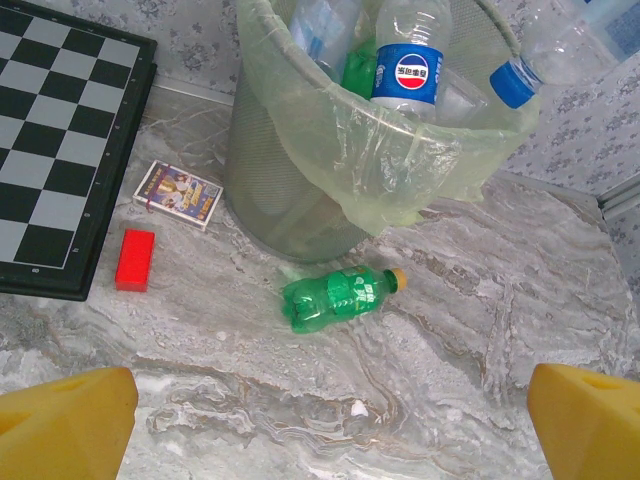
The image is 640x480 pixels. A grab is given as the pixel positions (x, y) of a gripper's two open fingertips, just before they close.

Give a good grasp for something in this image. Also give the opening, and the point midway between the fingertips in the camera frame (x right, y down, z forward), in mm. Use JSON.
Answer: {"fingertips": [[110, 261], [161, 267]], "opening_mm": 52, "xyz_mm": [-206, 26, 426]}

